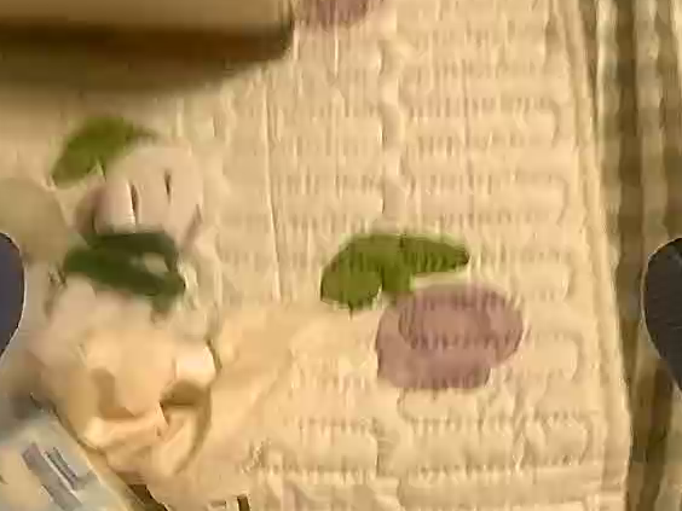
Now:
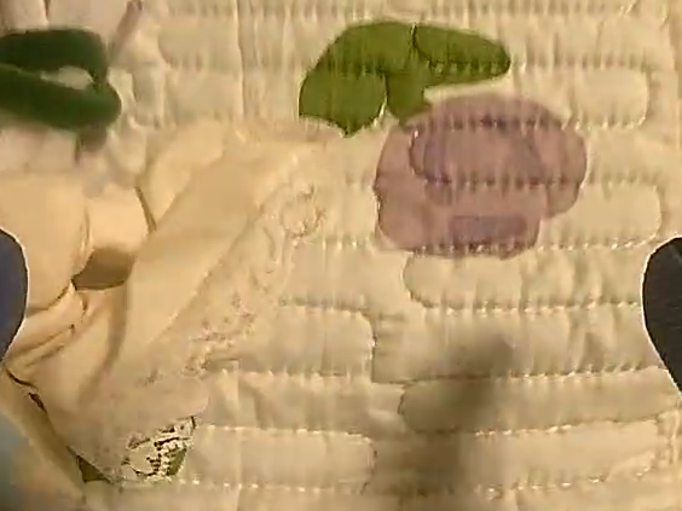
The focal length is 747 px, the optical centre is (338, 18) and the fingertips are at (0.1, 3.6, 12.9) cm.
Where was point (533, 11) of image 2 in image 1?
[486, 222]
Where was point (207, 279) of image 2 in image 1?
[258, 401]
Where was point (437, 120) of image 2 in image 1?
[418, 300]
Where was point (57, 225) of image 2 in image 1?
[158, 367]
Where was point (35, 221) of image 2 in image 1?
[143, 364]
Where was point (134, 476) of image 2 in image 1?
out of view
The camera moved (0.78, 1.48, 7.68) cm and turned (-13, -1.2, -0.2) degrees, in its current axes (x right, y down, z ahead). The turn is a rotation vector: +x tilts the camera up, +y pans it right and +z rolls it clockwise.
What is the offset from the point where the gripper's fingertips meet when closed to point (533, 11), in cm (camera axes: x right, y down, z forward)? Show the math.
Same point in image 1: (486, 222)
Lens distortion: too large to triangulate
Depth ≈ 18.1 cm
Right of the camera = (x − centre x) × depth / focal length = (533 − 338) × 18.1 / 747 = 4.7 cm
Down from the camera = (y − centre y) × depth / focal length = (11 − 18) × 18.1 / 747 = -0.2 cm
From the fingertips = (right, down, depth) − fingertips = (4.7, -0.2, 18.1) − (0.1, 3.6, 12.9) = (4.6, -3.8, 5.2) cm
Between the fingers? no
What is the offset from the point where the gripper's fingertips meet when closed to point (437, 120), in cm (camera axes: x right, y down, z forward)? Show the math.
Same point in image 1: (418, 300)
Lens distortion: too large to triangulate
Depth ≈ 17.0 cm
Right of the camera = (x − centre x) × depth / focal length = (437 − 338) × 17.0 / 747 = 2.3 cm
Down from the camera = (y − centre y) × depth / focal length = (120 − 18) × 17.0 / 747 = 2.3 cm
From the fingertips = (right, down, depth) − fingertips = (2.3, 2.3, 17.0) − (0.1, 3.6, 12.9) = (2.2, -1.3, 4.1) cm
Between the fingers? no
